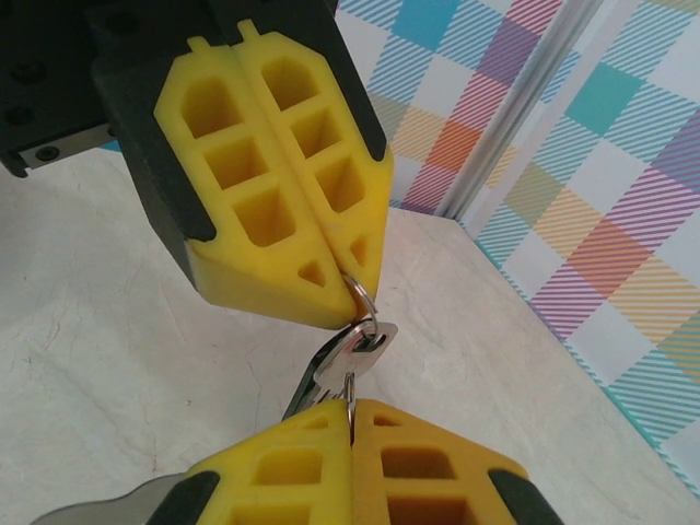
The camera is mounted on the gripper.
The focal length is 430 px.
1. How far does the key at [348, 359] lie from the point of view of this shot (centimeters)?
10.4 centimeters
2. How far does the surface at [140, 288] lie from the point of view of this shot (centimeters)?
38.8 centimeters
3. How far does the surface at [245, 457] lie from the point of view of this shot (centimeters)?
6.9 centimeters
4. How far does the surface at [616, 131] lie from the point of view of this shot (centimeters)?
63.4 centimeters
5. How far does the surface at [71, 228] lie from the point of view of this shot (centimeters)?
41.2 centimeters
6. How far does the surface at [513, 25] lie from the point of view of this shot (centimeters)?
68.4 centimeters
